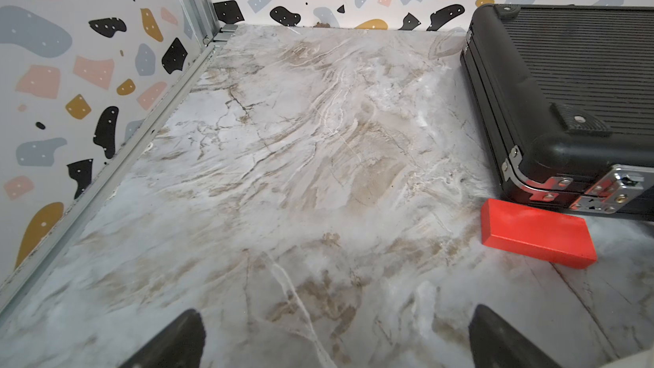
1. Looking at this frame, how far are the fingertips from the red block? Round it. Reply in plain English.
approx 15 centimeters
